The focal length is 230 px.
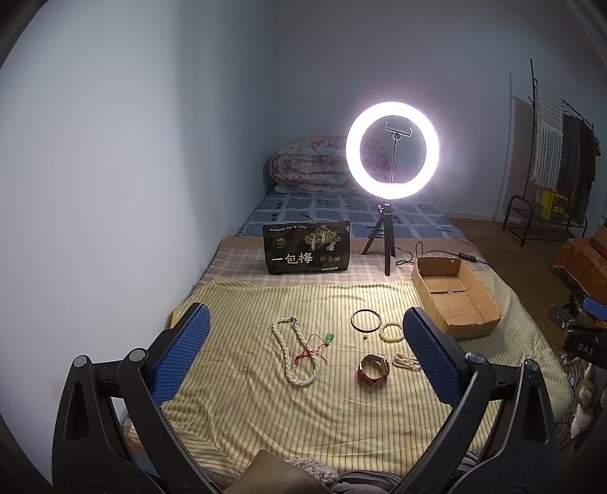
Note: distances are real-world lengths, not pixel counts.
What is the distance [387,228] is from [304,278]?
27.7 cm

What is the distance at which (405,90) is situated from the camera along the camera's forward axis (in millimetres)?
1438

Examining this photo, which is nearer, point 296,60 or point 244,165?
point 244,165

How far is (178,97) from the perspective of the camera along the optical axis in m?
0.45

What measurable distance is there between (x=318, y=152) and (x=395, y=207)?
1.735 ft

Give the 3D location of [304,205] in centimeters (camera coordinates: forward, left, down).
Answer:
(120.3, -0.6, -17.8)

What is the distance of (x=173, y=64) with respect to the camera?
0.39 metres

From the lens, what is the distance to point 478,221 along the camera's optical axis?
1835 millimetres

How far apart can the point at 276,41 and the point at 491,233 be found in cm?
241.1

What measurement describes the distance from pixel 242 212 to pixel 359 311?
69.3cm

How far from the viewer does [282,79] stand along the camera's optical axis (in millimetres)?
1474

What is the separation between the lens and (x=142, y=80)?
1.013 ft

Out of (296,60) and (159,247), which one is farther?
(296,60)

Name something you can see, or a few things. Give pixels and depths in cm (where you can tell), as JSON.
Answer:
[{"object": "black bag", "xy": [306, 252], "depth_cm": 64.5}, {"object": "ring light", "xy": [392, 150]}, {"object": "cardboard box", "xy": [455, 300], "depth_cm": 51.6}, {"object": "pale bead bracelet", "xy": [392, 331]}, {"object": "short pearl strand", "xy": [405, 360]}, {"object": "red-strapped watch", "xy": [373, 369], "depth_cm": 38.2}]

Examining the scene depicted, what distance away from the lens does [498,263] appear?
122.2 centimetres

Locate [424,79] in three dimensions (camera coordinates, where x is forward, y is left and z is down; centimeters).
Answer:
(136.2, -97.2, -129.0)

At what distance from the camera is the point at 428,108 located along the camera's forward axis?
4.869ft

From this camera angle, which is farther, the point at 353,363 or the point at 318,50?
the point at 318,50
